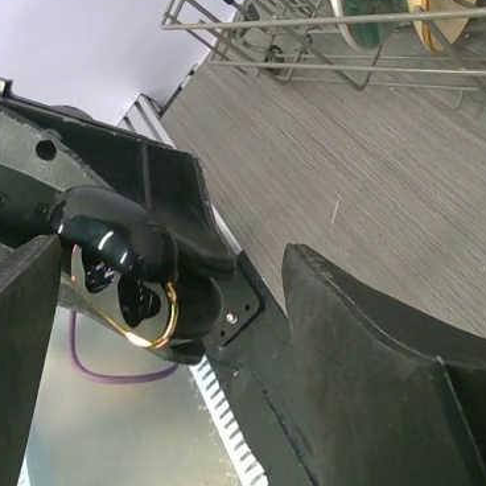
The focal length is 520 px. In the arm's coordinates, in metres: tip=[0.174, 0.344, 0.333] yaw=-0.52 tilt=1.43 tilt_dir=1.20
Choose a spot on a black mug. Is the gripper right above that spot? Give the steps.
Black mug: pixel (138, 277)
Where the gripper would land: (175, 255)
Gap right in the image ≈ -0.009 m
Gap up in the image ≈ -0.007 m
Image right, in the arm's axes = (cos(yaw), sin(yaw)) = (cos(-0.52), sin(-0.52)) = (0.868, -0.497)
Image up, in the arm's axes = (-sin(yaw), cos(yaw)) = (0.497, 0.868)
Move = gap right × image right + gap up × image up = -0.009 × (0.868, -0.497) + (-0.007) × (0.497, 0.868) = (-0.011, -0.002) m
Target = tip + move = (0.174, 0.344) + (-0.011, -0.002) = (0.163, 0.342) m
Length of the move = √((-0.011)² + (-0.002)²) = 0.011 m
Lined up (within 0.02 m)? 0.011 < 0.02, so yes
